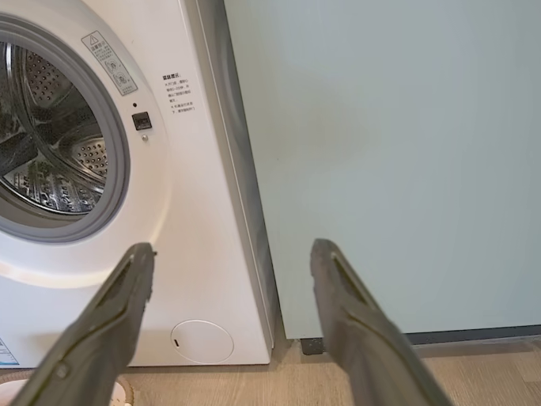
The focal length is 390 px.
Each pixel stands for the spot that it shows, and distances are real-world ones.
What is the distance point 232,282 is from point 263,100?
0.286 m

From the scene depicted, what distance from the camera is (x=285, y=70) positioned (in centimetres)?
44.5

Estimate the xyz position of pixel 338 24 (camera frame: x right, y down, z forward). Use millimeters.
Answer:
(73, -193, 423)

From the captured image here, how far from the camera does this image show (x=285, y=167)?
505 millimetres

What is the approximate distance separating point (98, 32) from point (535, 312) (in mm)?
724

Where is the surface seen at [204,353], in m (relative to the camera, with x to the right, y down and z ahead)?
(-0.118, 0.267, 0.687)

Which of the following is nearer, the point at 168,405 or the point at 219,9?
the point at 219,9

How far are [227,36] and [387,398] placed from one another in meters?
0.441

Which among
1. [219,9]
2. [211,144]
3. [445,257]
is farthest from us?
[445,257]

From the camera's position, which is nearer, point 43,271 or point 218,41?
point 218,41

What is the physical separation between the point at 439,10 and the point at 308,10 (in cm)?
13.6

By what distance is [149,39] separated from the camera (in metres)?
0.422

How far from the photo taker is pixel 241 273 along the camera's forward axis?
0.588m

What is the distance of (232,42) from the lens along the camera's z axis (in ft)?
1.407

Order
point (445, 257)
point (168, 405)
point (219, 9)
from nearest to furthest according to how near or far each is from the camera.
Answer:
point (219, 9), point (445, 257), point (168, 405)

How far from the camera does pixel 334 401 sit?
2.127 feet

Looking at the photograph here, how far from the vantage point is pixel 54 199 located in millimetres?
632

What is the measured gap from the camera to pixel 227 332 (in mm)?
655

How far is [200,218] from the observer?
0.541 m

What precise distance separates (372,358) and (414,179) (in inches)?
18.58

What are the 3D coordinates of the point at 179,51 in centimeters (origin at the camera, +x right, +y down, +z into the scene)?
(-10.4, -17.2, 42.8)

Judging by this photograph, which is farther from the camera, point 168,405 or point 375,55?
point 168,405

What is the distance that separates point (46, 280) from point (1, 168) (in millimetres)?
210
